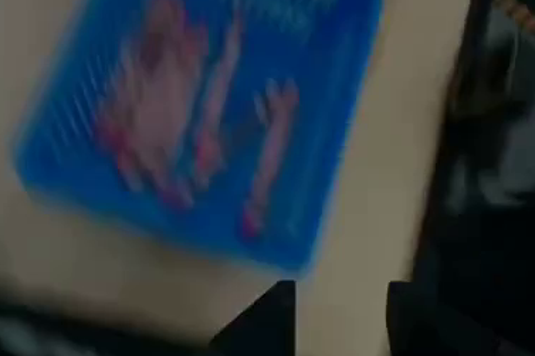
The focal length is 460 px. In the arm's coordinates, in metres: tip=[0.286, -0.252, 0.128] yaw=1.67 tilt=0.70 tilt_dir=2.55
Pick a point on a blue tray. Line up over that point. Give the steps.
Blue tray: at (310, 4)
Spot straight below the gripper: (197, 303)
Error right in the picture ≈ 0.045 m
Error up in the picture ≈ 0.154 m
Picture right, in the arm's axes = (cos(yaw), sin(yaw)) = (cos(1.67), sin(1.67)) = (-0.099, 0.995)
Picture up, in the arm's axes = (-sin(yaw), cos(yaw)) = (-0.995, -0.099)
Move = error right × picture right + error up × picture up = 0.045 × (-0.099, 0.995) + 0.154 × (-0.995, -0.099) = (-0.158, 0.030) m
Goal = tip + move = (0.286, -0.252) + (-0.158, 0.030) = (0.128, -0.222) m
Length of the move = √((-0.158)² + 0.030²) = 0.161 m
Lined up already (within 0.02 m)? 0.161 ≥ 0.02, so no
